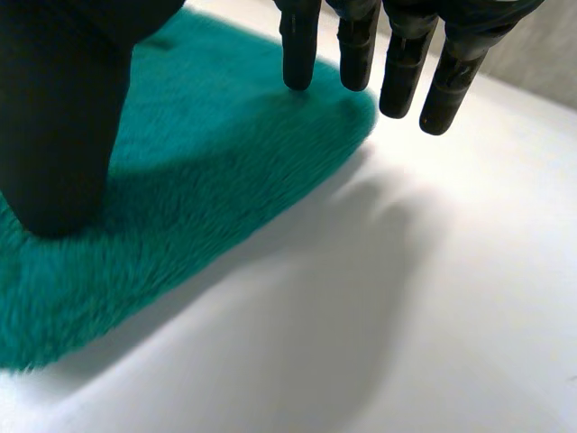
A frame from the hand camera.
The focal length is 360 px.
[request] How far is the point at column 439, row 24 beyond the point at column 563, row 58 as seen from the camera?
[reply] About 8.8 cm.
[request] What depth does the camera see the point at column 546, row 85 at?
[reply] About 51.9 cm.
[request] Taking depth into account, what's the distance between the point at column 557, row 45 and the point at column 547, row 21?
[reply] About 3.7 cm.
